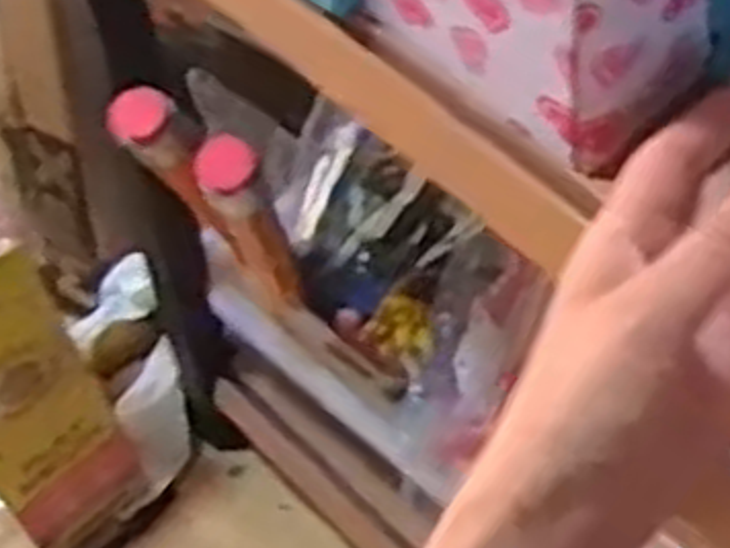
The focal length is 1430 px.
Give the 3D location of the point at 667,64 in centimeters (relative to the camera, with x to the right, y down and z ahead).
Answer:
(9.9, -6.8, 45.7)

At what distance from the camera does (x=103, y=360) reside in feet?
3.417

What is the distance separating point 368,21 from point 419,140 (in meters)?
0.290

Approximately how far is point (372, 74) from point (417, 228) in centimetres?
10.1

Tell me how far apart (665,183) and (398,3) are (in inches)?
5.10

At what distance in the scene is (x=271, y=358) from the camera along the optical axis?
0.900 meters

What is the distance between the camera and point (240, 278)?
0.862m

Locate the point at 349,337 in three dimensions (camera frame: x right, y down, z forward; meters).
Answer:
(-0.008, 0.037, 0.835)

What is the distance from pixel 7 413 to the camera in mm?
861

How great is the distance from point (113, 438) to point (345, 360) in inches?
8.14

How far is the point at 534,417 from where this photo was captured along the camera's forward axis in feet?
1.257

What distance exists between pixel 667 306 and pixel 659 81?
118mm

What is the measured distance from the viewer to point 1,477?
90.2 cm

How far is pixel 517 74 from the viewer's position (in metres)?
0.468

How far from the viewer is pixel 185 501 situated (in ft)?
3.401

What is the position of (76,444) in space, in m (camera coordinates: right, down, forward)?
(-0.182, 0.108, 0.936)

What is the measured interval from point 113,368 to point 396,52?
576 mm

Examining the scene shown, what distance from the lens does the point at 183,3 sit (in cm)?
104.7
